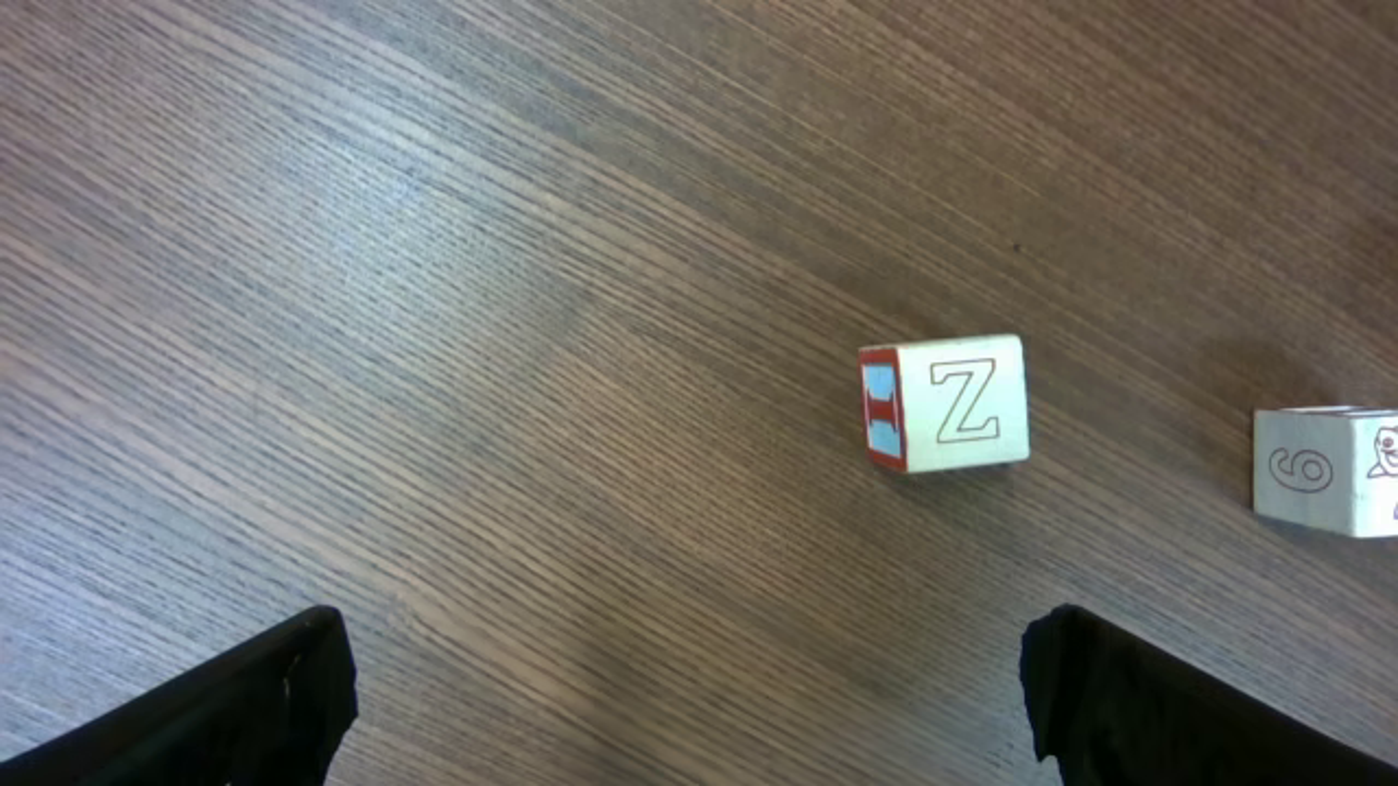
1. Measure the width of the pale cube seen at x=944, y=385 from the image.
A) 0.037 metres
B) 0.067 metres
A
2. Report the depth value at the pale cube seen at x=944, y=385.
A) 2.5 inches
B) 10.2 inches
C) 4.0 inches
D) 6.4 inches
D
